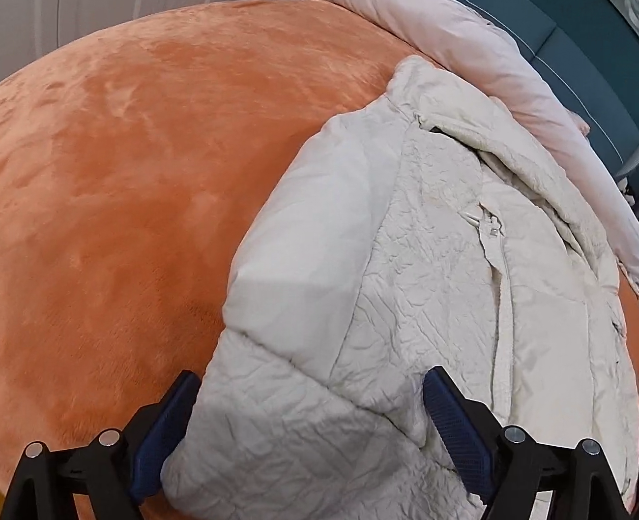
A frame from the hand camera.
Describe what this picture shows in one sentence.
A two-fingered gripper with dark blue pads reaches toward a white quilted garment or cover lying on a plush orange surface, with a pale pink fabric roll behind it.

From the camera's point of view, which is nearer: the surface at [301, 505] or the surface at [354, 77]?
The surface at [301, 505]

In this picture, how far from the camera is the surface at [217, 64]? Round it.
10 inches

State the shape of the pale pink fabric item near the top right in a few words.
Long, curved and tube-like

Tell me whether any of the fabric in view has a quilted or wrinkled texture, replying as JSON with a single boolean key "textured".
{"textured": true}

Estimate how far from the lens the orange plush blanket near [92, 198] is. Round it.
5 inches

